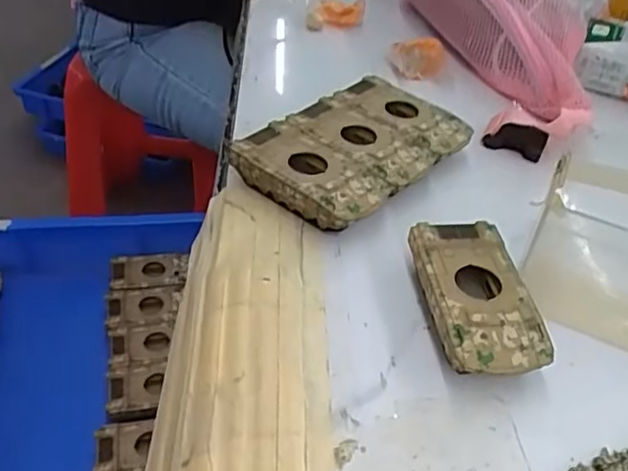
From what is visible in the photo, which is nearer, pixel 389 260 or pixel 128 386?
pixel 389 260

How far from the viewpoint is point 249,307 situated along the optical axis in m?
0.317

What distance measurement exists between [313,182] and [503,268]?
0.119 meters

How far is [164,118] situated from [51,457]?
533mm

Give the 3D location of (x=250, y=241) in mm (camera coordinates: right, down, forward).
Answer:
(-36, 4, 360)

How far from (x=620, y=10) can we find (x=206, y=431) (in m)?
0.498

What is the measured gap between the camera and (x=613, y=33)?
50.6cm

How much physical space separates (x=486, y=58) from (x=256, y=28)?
20.9cm

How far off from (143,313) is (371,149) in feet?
1.213

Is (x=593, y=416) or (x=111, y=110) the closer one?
(x=593, y=416)

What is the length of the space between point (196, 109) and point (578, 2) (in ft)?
1.652

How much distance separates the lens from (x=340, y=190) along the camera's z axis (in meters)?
0.367

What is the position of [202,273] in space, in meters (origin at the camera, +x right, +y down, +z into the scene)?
(-0.062, 0.021, 0.348)

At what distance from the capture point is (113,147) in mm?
1445

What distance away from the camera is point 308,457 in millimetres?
263

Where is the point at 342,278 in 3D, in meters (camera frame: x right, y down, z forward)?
(0.016, 0.024, 0.345)

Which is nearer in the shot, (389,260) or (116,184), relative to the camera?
(389,260)

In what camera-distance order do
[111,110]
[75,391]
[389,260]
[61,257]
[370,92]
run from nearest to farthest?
[389,260] → [370,92] → [75,391] → [61,257] → [111,110]

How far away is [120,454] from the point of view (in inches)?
21.48

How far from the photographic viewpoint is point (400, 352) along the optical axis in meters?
0.313

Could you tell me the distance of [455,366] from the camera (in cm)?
29.1

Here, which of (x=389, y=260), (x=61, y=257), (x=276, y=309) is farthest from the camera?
(x=61, y=257)

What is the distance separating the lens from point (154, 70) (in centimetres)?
88.6
